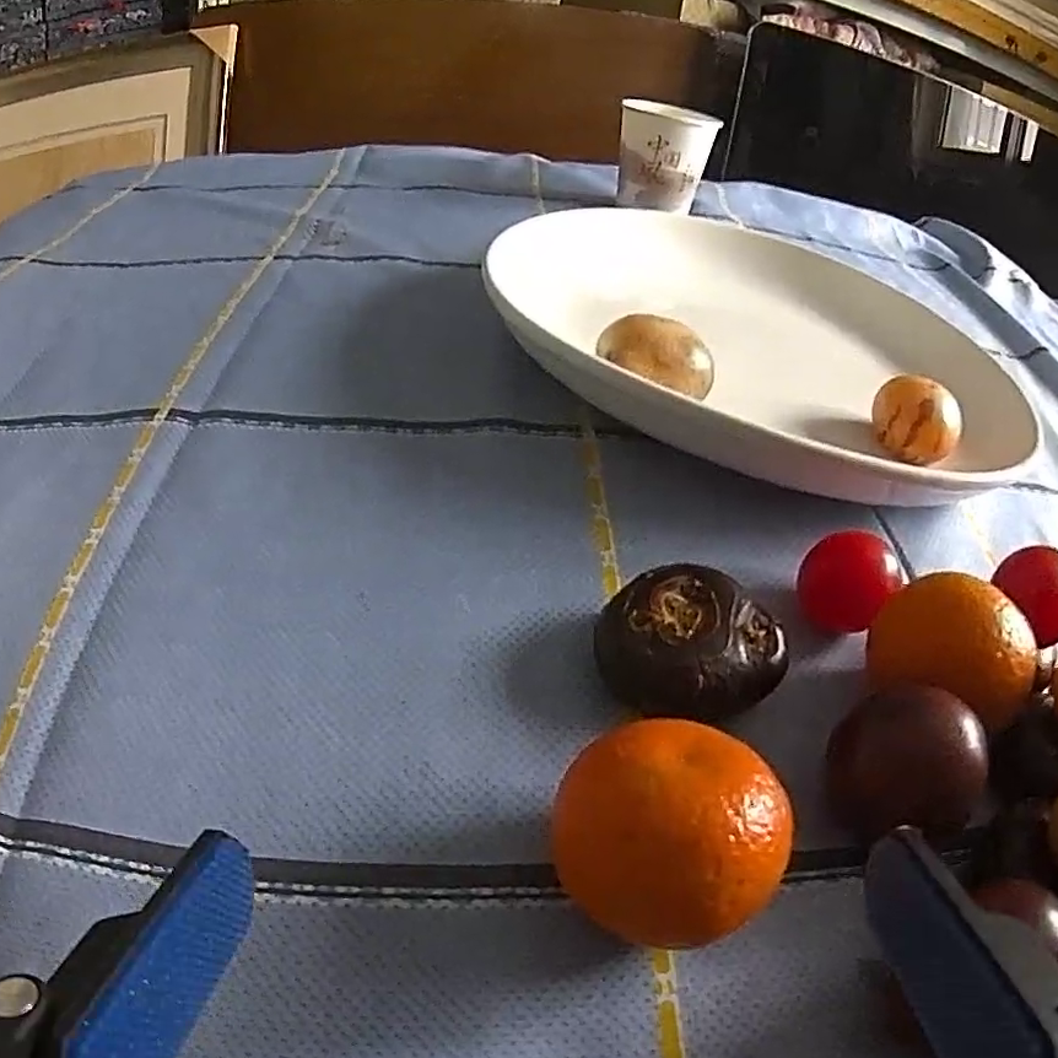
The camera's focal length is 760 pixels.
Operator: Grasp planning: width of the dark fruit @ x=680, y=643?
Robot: ~4.3cm
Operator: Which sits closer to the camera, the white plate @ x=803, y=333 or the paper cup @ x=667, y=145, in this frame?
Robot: The white plate
